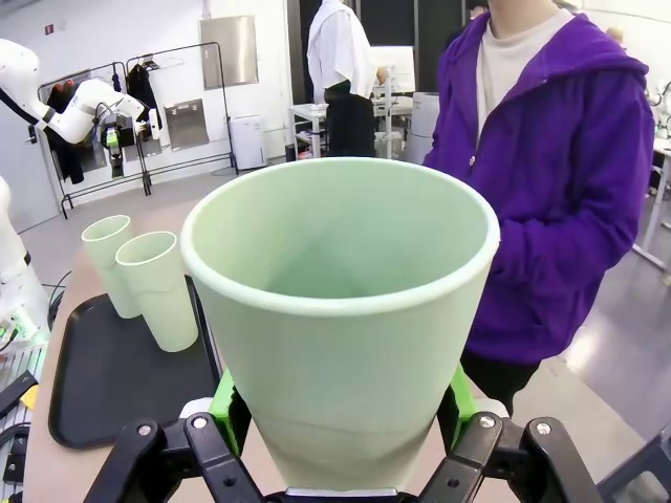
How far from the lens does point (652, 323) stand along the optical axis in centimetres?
175.4

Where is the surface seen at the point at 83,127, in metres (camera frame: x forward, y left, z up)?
(0.770, 0.655, 0.344)

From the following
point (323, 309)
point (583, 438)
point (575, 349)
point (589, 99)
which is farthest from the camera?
point (575, 349)

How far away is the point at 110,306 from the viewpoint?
0.60m

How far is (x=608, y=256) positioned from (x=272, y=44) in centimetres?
421.2

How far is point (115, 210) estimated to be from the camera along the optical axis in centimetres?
328.2

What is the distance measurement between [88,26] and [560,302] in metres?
4.37

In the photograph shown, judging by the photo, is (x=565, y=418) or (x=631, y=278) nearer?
(x=565, y=418)

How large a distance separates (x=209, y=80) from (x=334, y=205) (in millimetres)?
4193

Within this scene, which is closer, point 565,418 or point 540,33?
point 540,33

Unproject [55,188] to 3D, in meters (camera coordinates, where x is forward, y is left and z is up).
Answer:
(3.188, 3.037, 0.790)

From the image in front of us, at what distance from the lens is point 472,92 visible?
1.873ft

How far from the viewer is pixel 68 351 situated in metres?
0.49

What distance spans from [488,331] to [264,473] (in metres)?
0.47

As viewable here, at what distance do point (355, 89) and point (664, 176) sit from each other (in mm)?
2563

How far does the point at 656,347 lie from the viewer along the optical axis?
157.9cm

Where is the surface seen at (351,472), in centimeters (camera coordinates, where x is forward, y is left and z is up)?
(10.5, -0.3, -6.4)

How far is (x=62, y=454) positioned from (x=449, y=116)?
0.80 m

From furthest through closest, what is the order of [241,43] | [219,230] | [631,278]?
[241,43]
[631,278]
[219,230]

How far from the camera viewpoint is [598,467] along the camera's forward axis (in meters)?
1.08

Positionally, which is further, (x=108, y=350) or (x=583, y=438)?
(x=583, y=438)

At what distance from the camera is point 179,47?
3274mm

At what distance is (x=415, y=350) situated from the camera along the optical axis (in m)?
0.07
